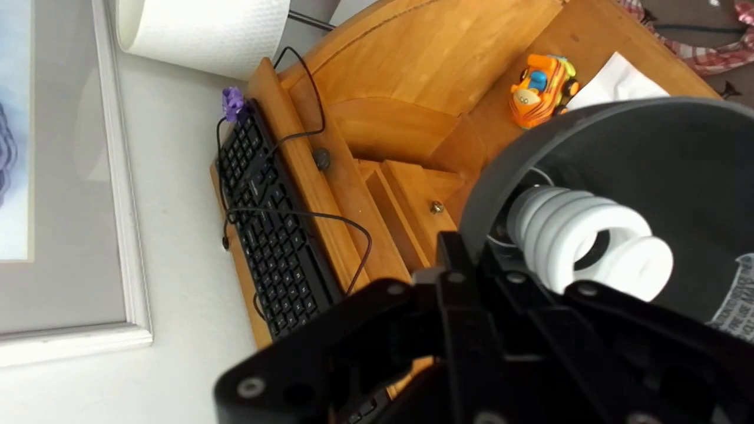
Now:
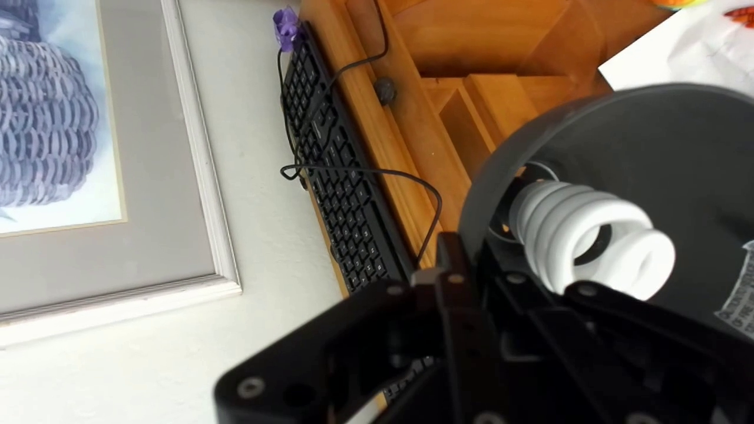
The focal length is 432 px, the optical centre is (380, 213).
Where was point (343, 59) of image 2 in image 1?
[285, 130]
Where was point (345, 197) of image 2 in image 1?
[278, 245]
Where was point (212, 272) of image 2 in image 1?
[123, 319]
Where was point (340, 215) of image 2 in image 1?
[271, 262]
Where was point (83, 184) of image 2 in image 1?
out of view
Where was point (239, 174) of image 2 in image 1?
[161, 229]
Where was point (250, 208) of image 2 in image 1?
[169, 261]
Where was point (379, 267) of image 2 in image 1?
[309, 304]
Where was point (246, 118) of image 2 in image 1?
[173, 178]
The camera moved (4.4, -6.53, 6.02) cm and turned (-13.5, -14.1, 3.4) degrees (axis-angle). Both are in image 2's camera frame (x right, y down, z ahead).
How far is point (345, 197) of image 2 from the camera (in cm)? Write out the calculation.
Match in image 1: (278, 245)
Lens distortion: small
With the camera's turn undone = (278, 245) rotated by (13.5, 14.1, -3.4) degrees = (385, 145)
Parallax in y = 145 - 197 = -52 px
Pixels from centre = 145 - 213 = -68 px
Depth = (focal length · move down - pixels from centre · move ahead) / parallax = (432 · (-6.53) - (-68) · 6.02) / (-52) = (-2820.96 - (-409.36)) / (-52) = -2411.6 / (-52) = 46.4 cm
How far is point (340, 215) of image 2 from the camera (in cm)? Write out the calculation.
Match in image 1: (271, 262)
Lens distortion: small
With the camera's turn undone = (271, 262) rotated by (13.5, 14.1, -3.4) degrees = (380, 162)
Parallax in y = 162 - 215 = -53 px
Pixels from centre = 162 - 213 = -51 px
Depth = (focal length · move down - pixels from centre · move ahead) / parallax = (432 · (-6.53) - (-51) · 6.02) / (-53) = (-2820.96 - (-307.02)) / (-53) = -2513.94 / (-53) = 47.4 cm
